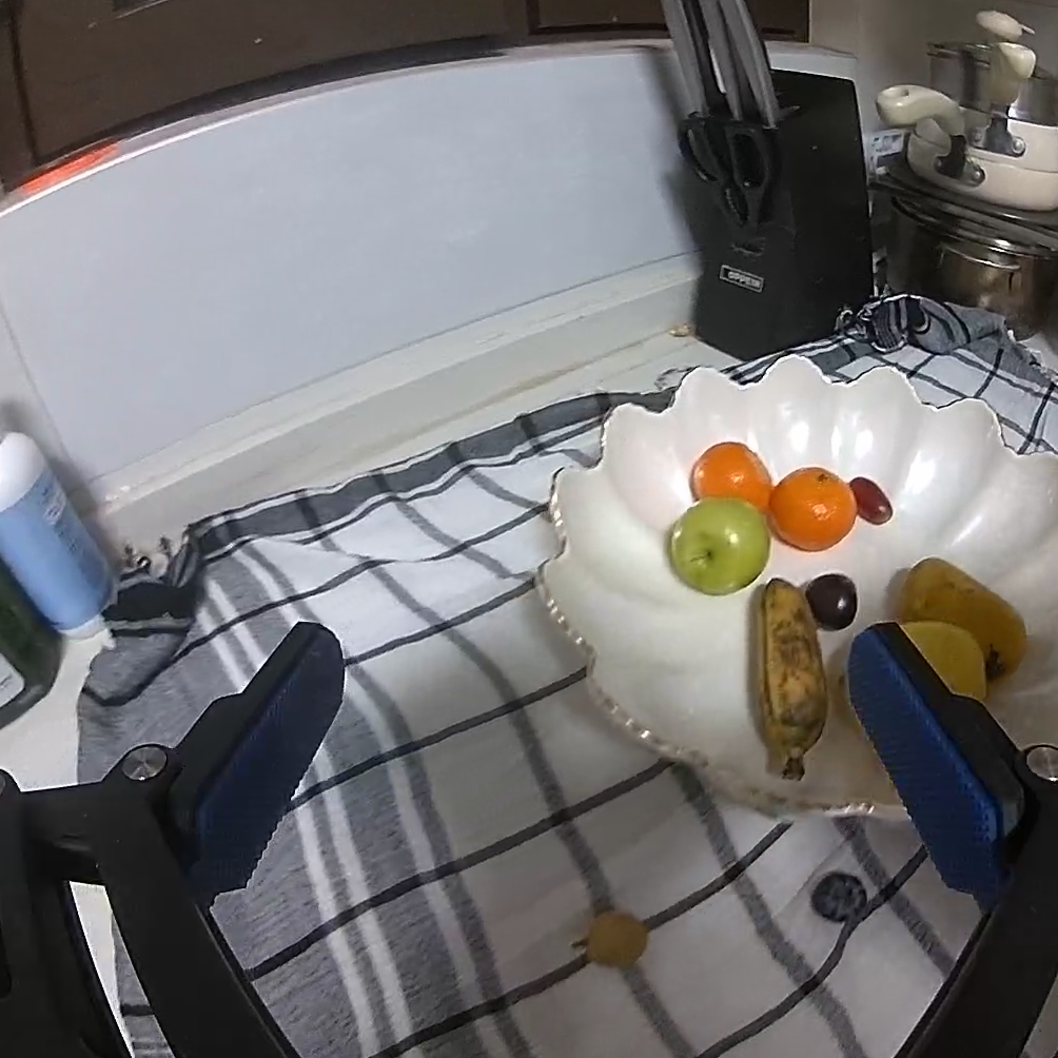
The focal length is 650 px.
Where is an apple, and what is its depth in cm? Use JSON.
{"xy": [722, 542], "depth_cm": 30.1}
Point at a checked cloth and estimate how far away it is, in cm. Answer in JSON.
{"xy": [471, 812], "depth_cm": 24.0}
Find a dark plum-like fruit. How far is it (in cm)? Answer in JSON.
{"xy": [834, 604], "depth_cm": 28.7}
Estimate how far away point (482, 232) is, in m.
0.437
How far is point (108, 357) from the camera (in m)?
0.313
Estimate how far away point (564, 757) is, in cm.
26.2
